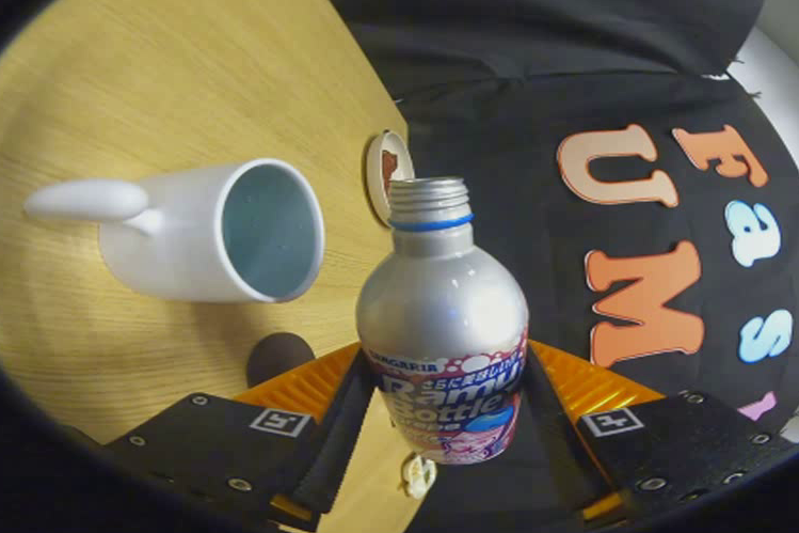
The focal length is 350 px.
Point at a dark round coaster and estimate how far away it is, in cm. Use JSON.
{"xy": [281, 354], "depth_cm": 24.4}
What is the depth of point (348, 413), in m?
0.094
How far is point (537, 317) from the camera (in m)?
0.702
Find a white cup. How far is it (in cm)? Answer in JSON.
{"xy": [213, 229], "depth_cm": 8.7}
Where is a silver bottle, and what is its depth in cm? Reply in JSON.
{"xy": [442, 314], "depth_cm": 10.2}
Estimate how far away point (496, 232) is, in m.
0.772
